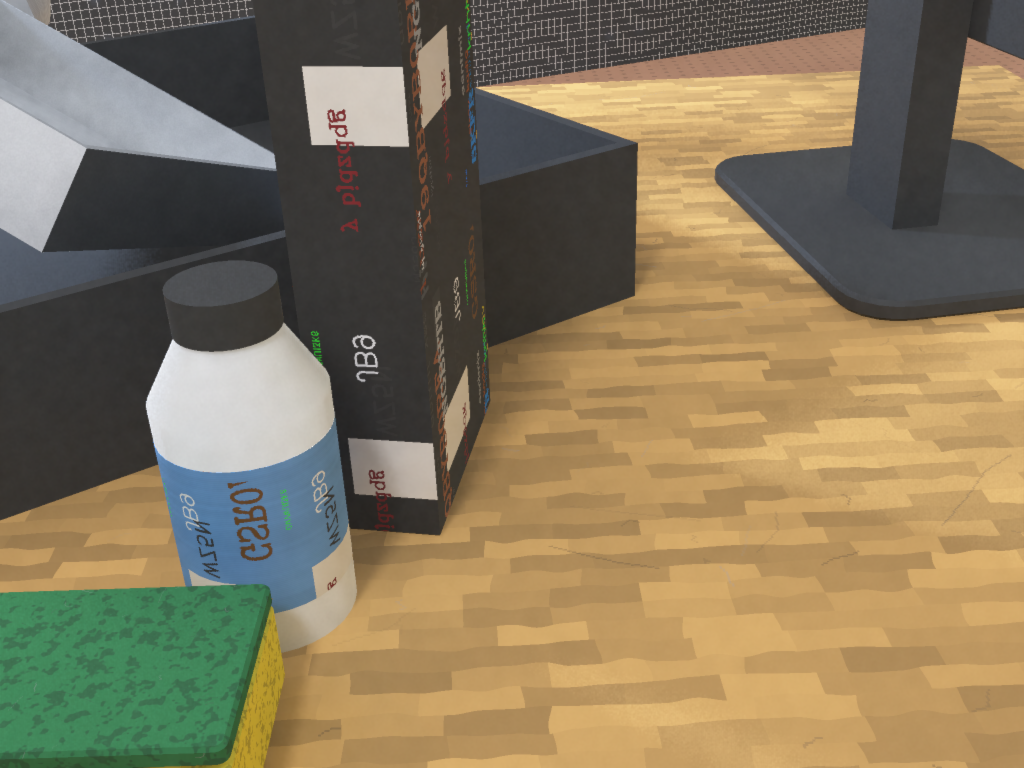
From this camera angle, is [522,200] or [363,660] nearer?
[363,660]

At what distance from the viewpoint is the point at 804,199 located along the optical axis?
618 mm

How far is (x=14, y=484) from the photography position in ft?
1.292

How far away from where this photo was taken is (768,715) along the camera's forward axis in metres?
0.304

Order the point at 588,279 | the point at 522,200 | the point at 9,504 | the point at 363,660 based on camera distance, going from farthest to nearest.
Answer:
1. the point at 588,279
2. the point at 522,200
3. the point at 9,504
4. the point at 363,660

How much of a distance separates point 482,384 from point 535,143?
171 mm

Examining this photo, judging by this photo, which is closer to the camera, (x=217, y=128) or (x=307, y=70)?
(x=307, y=70)

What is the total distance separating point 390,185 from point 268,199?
25.8 centimetres

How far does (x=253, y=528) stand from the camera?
12.19 inches

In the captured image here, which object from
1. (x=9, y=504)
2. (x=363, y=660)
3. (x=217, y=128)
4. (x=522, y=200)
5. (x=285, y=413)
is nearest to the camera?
(x=285, y=413)

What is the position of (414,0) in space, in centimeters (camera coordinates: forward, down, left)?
(31.1, -10.6, 2.7)

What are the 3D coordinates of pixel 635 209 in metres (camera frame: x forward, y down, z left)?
(0.519, -0.080, -0.057)

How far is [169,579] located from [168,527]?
0.097 feet

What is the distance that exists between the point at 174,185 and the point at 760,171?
1.147 feet

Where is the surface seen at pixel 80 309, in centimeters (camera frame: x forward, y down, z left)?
(38.4, -2.5, 14.7)

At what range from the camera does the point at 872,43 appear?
0.574m

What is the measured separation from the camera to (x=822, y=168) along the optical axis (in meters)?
0.662

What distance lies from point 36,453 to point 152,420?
114 mm

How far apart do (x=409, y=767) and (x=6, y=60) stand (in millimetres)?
497

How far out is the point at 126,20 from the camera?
3.142 m

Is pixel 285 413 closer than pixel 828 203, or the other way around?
pixel 285 413

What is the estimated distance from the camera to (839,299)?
0.520 m

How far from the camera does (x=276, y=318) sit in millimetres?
302
